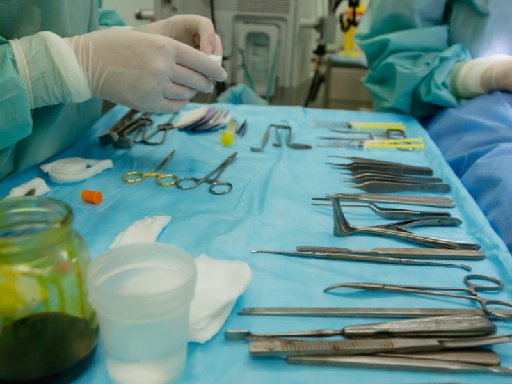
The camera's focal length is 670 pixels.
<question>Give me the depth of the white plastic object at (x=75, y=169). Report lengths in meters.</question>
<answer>about 0.811 meters</answer>
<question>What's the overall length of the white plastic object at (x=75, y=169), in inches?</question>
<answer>about 3.3 inches</answer>
